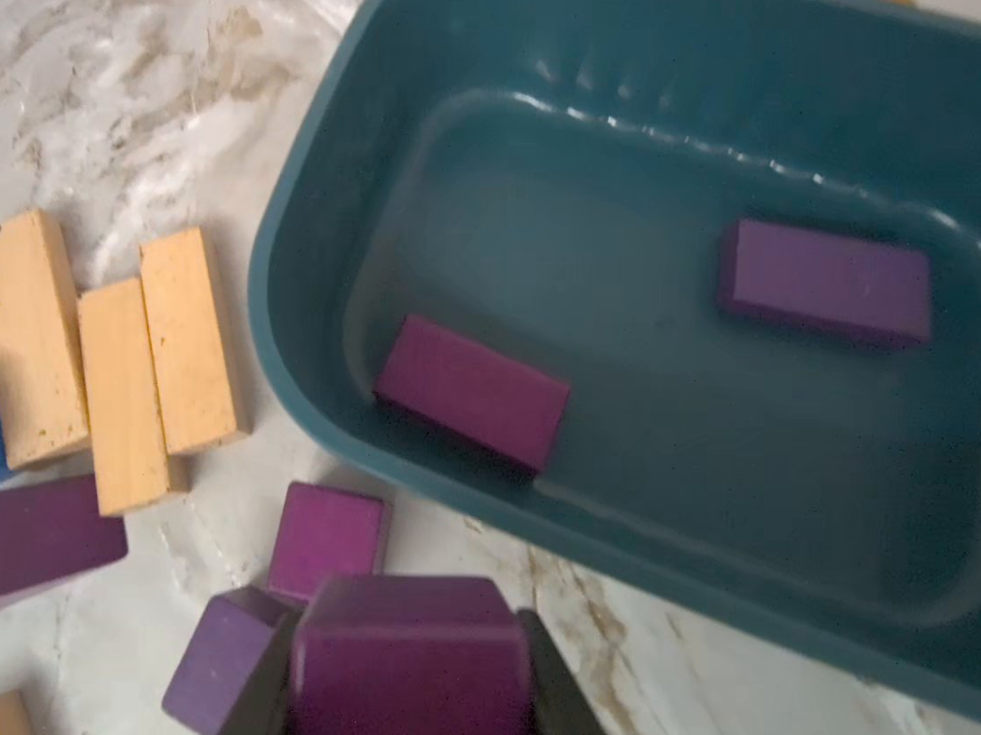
Q: Now determine: the purple cube seen at (x=407, y=649) or the purple brick seen at (x=805, y=278), which is farther from the camera?
A: the purple brick
Q: I'm curious how wide the purple brick seen at (x=805, y=278) is. Give it in millimetres.
A: about 31 millimetres
